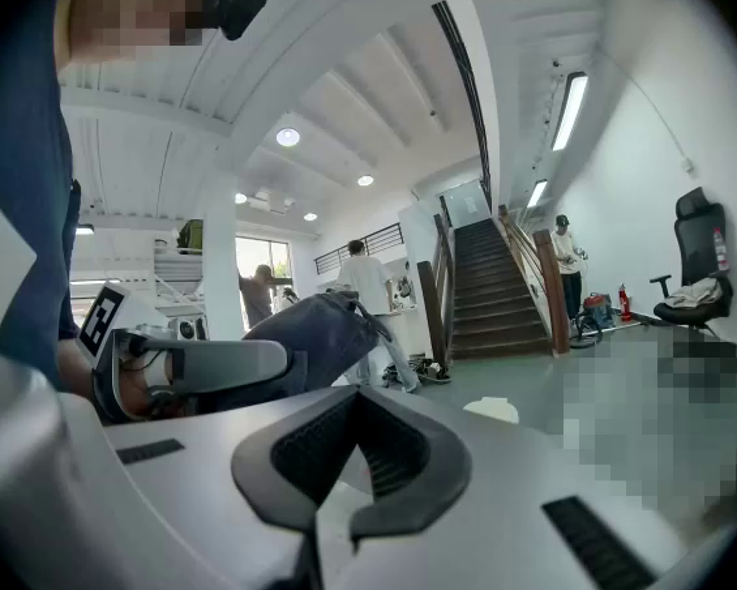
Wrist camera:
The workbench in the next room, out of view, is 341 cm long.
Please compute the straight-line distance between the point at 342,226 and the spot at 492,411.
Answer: 27.2 feet
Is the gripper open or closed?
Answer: The gripper is open, with a gap between its black jaws.
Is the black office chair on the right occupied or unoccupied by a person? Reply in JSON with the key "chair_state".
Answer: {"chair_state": "unoccupied"}
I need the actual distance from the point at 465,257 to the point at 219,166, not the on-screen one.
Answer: 14.7 feet
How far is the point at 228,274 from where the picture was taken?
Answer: 4.8 feet
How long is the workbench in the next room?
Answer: The workbench in the next room is 341 cm long.
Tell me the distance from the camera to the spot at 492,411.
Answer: 2.0 feet
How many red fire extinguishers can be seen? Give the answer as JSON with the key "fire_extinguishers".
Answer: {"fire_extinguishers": 1}
